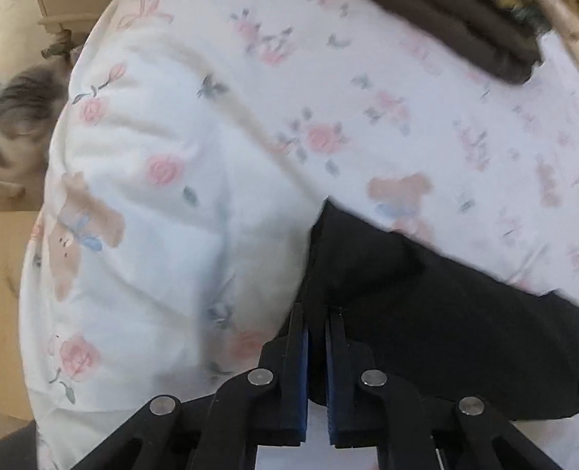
Q1. So is the black pants seen at column 440, row 317 further from the camera than 20 centimetres, would you say?
A1. No

Q2. Work out how far the floral bedsheet seen at column 260, row 122 is from the camera's viewpoint. Don't use digits.
A2. Seventeen centimetres

Q3. nearer the camera? pixel column 423, row 192 or pixel column 374, row 280
A3. Pixel column 374, row 280

Q4. How much greater is the camera distance to pixel column 496, row 266 than to pixel column 226, row 340? Don't use digits.
A4. Seven centimetres

Q5. What's the depth to pixel column 152, row 388? Don't use digits.
A5. Twelve centimetres

Q6. depth of pixel column 563, row 184
Don't use digits.
A6. Twenty-nine centimetres

Q7. Range to pixel column 98, row 195? Don't use digits.
A7. Thirteen centimetres

